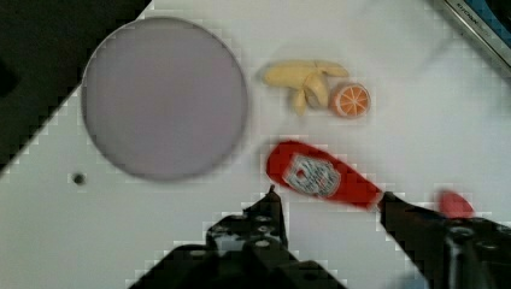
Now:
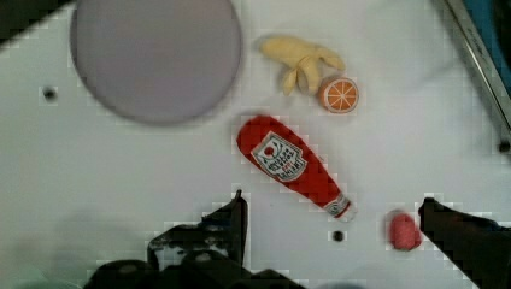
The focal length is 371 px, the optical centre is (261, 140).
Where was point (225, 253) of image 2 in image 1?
on the gripper
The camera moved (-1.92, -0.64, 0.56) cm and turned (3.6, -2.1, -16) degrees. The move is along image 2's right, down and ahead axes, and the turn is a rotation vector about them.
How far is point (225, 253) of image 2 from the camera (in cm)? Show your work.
Match in image 1: it moves with the camera, so can't triangulate
Estimated depth: about 11.0 cm
